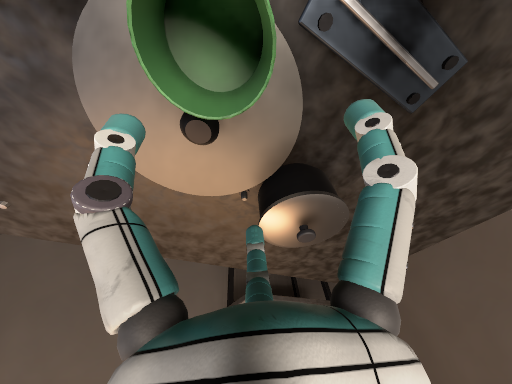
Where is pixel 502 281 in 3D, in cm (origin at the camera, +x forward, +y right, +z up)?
(129.0, 174.2, -63.3)

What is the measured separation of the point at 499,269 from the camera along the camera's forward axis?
4.317 feet

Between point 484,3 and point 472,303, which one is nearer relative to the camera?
point 484,3

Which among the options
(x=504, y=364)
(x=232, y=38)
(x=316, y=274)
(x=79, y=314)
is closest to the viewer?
(x=232, y=38)

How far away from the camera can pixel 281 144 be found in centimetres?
31.0

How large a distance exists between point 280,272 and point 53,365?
125.6cm

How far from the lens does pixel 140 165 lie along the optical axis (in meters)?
0.320

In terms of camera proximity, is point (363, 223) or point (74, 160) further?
point (74, 160)

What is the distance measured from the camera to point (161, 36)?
19.0cm

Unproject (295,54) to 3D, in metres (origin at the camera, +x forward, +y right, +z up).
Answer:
(0.262, 0.057, 0.197)

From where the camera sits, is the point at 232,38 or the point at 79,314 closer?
the point at 232,38

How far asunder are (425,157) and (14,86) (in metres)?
0.752

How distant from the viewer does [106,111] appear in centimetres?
25.4

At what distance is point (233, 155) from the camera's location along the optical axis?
31.8 cm

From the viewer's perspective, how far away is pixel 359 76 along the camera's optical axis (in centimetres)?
28.7

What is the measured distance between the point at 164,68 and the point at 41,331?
5.191 feet

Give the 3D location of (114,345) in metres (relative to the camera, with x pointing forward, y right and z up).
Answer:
(1.067, -0.827, -0.897)

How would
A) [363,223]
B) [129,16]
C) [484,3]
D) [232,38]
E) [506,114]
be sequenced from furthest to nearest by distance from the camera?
[506,114] > [484,3] > [232,38] > [129,16] > [363,223]

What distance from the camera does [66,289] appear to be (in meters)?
1.123

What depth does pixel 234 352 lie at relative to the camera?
0.027 m

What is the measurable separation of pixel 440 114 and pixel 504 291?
186.7cm

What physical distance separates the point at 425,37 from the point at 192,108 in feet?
1.088

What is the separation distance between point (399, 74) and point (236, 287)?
174.4 cm
